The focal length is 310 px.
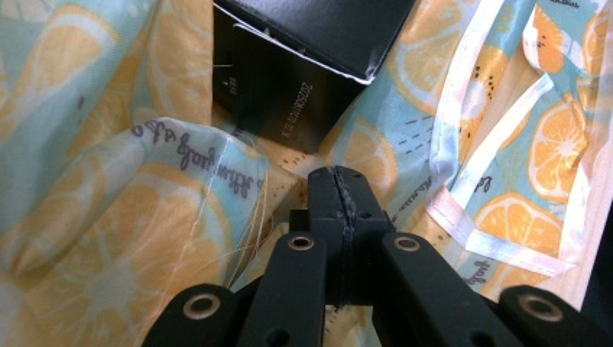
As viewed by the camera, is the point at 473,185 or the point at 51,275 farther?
the point at 473,185

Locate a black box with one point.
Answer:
[304,65]

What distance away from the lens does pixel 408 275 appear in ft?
0.197

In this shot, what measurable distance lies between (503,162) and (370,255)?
0.301 ft

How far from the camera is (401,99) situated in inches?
5.01

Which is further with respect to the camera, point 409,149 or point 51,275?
point 409,149

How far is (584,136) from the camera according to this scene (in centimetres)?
14.3

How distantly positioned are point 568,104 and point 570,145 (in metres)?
0.020

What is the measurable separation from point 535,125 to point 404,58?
0.228ft

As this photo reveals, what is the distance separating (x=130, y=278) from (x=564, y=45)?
21.0 centimetres

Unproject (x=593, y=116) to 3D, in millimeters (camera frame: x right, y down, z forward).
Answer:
(135, -27, 147)

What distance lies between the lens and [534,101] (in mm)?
143

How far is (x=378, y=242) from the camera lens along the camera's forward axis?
0.074 m

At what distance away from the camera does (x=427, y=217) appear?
12.1 centimetres

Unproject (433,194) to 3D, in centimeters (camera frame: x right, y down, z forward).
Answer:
(5.0, 0.8, 12.4)

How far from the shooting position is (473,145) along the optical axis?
0.432 feet

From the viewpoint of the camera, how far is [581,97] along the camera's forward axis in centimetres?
14.8
